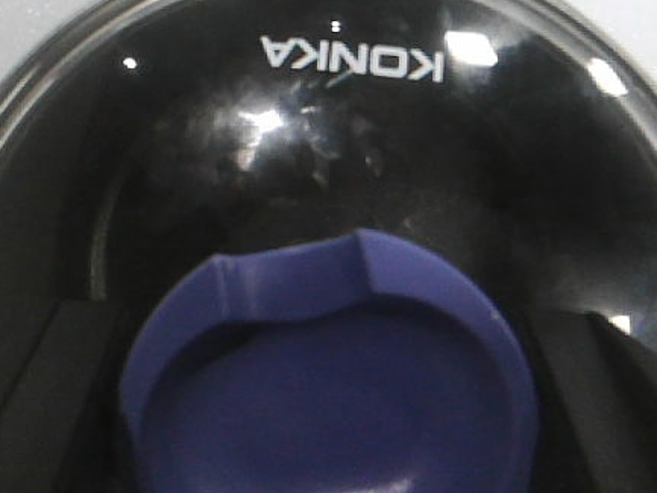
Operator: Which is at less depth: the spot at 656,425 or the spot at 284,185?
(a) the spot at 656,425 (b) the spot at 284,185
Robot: a
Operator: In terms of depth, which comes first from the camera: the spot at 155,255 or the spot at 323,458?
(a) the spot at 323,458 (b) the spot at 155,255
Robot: a
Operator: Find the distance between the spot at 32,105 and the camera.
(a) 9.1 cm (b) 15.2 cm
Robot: b
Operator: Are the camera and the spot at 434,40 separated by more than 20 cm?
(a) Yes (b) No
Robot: b
